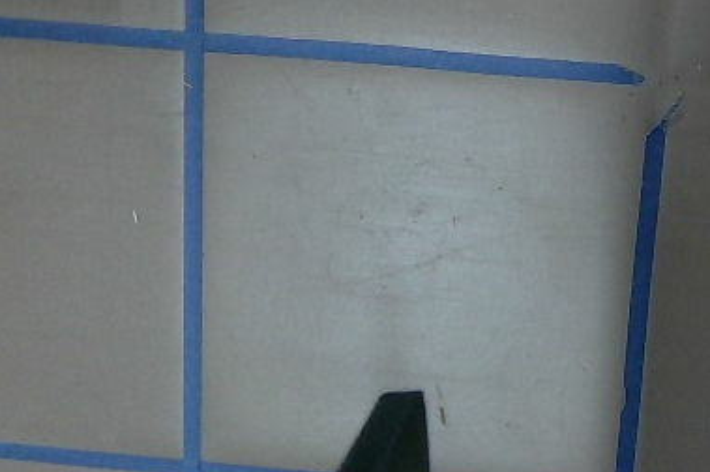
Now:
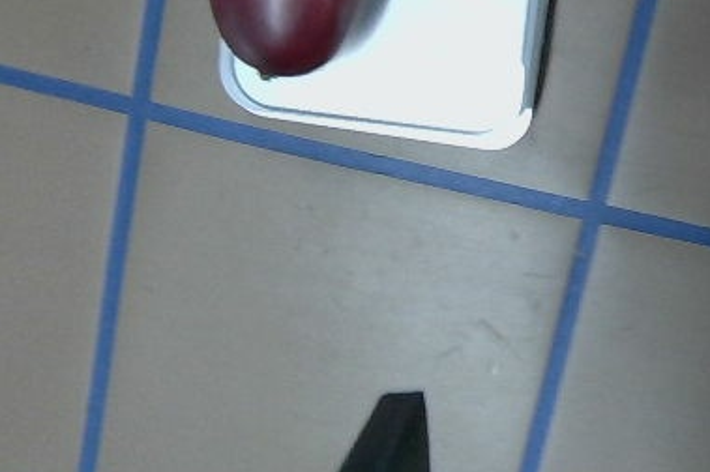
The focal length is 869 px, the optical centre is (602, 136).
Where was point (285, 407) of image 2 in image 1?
out of view
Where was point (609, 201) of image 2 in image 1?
[206, 28]
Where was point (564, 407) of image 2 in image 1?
[210, 245]
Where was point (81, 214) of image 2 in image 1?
out of view
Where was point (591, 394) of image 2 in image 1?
[232, 227]
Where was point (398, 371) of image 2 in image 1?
[42, 233]
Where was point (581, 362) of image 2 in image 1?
[216, 196]
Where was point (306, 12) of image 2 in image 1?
out of view
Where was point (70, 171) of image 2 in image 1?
out of view
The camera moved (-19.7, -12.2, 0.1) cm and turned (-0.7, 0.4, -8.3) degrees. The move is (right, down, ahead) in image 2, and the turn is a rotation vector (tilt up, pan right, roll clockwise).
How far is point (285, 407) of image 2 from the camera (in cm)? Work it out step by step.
Same point in image 1: out of view, so can't triangulate
Estimated depth ≈ 46.4 cm
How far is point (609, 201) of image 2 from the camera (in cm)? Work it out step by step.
Same point in image 1: (206, 28)
Lens distortion: small
Corrected for the turn = (206, 28) rotated by (0.7, -0.4, 8.3) degrees = (219, -40)
Parallax in x = 219 − 609 = -390 px
Pixels from centre = 219 − 602 = -383 px
Depth = (focal length × move right − pixels from centre × move ahead) ÷ parallax = (869 × (-19.7) − (-383) × 0.1) ÷ (-390) = (-17119.3 − (-38.3)) ÷ (-390) = -17081 ÷ (-390) = 43.8 cm
